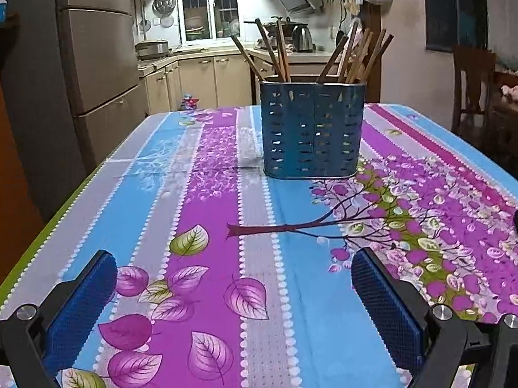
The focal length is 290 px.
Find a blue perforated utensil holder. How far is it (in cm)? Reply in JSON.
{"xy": [310, 123], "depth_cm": 38.6}
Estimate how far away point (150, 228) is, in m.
0.344
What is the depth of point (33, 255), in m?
0.294
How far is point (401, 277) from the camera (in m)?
0.233
